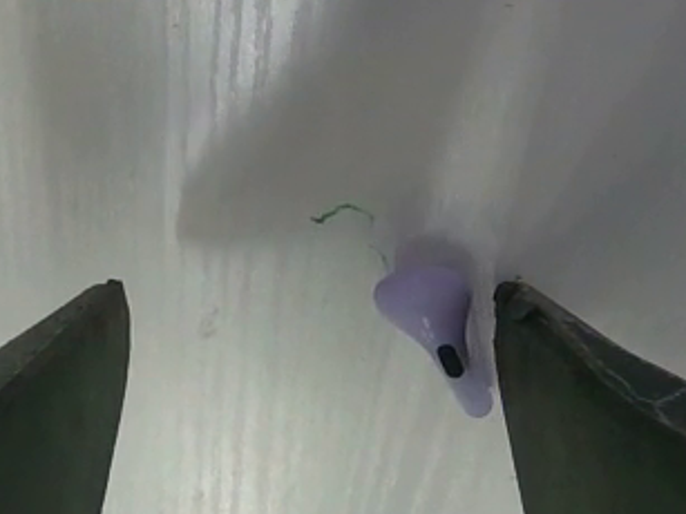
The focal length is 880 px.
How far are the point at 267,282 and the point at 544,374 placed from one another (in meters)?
0.061

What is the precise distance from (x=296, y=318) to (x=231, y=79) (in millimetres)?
47

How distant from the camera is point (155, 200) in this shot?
16.0cm

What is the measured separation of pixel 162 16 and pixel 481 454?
3.95 inches

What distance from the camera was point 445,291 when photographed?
0.155 metres

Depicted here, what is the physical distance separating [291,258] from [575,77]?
5.9 centimetres

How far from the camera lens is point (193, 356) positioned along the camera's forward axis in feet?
0.576

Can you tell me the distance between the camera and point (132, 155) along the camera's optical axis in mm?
156

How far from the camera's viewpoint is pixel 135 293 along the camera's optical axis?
17.1cm

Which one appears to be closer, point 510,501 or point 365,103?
point 365,103

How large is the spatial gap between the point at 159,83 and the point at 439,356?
0.069 m

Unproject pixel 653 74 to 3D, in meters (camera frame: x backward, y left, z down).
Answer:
(-0.128, -0.046, -0.027)

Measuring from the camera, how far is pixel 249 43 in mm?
141

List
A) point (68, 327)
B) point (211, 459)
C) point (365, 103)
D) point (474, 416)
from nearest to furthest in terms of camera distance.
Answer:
point (68, 327) → point (365, 103) → point (474, 416) → point (211, 459)

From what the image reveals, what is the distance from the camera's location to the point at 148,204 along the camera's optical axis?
16.1cm

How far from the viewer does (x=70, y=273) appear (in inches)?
6.80

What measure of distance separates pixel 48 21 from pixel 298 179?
0.168ft

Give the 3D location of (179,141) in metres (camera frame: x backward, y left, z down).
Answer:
(-0.152, 0.029, -0.020)

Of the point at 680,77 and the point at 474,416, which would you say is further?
the point at 474,416

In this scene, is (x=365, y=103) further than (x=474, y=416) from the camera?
No

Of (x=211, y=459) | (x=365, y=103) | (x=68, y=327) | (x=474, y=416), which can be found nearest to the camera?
(x=68, y=327)

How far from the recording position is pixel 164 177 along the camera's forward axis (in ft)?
0.514

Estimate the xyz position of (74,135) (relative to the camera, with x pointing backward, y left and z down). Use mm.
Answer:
(-157, 49, -22)
